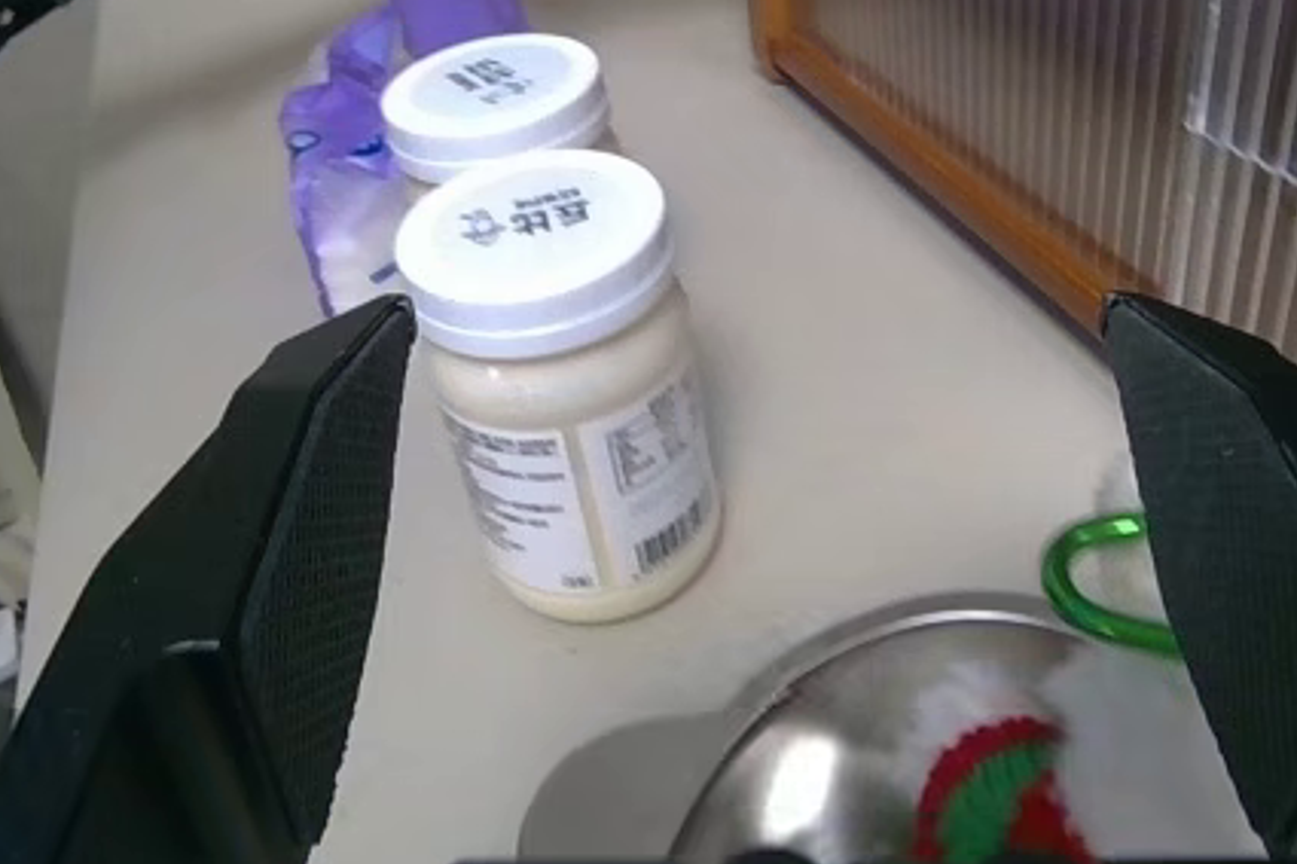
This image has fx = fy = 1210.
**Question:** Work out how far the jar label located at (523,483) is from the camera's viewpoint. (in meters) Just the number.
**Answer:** 0.231

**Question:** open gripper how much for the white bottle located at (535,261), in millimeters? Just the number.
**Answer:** 48

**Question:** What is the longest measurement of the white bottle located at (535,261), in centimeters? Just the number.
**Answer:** 9.5

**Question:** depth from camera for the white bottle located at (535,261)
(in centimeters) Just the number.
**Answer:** 21.8

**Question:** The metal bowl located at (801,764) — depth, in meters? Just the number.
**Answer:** 0.190

